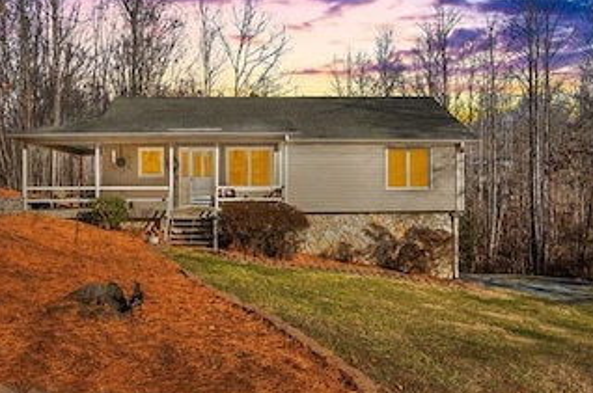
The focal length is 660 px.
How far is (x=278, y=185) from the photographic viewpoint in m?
19.2

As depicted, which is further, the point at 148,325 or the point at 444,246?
the point at 444,246

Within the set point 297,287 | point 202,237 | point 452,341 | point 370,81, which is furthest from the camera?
point 370,81

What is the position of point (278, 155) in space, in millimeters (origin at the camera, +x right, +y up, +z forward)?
(-554, 1214, 19554)

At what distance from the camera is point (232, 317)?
7.20 meters

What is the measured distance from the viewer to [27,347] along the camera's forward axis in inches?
217

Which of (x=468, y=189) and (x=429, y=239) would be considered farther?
(x=468, y=189)

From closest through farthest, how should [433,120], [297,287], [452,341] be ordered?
[452,341] < [297,287] < [433,120]

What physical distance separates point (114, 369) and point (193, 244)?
38.9ft

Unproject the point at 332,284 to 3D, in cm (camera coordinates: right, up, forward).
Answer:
(62, -155, 1176)

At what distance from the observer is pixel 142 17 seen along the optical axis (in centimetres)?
3327

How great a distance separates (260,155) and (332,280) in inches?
340

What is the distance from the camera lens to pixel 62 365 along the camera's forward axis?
17.1 feet

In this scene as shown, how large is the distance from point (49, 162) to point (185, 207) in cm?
1910

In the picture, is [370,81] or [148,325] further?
[370,81]

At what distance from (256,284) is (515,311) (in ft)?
14.7

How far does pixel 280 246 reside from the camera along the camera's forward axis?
16200mm

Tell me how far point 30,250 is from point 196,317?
2.98 metres

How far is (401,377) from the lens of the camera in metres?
6.29

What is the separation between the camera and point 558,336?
9375mm

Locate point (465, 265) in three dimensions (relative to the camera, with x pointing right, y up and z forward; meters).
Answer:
(7.59, -3.13, 30.60)

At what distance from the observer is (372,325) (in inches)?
327

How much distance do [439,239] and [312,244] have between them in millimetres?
3590
